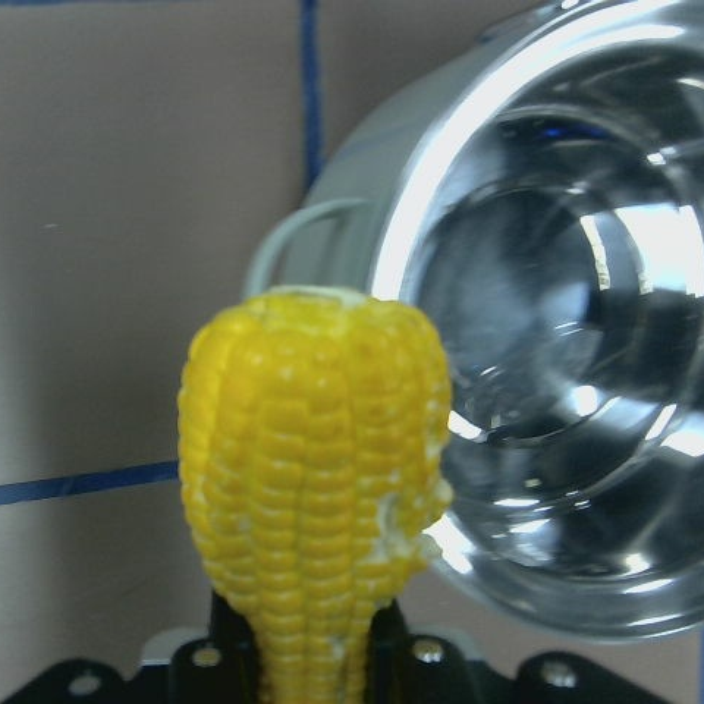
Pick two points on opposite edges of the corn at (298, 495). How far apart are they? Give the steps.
Physical span: about 5.1 cm
Endpoints: (182, 497), (450, 493)
Apparent span = sqrt((450 - 182)^2 + (497 - 493)^2) = 268 px
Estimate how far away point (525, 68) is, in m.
0.23
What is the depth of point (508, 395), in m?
0.36
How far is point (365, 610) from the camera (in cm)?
12.6
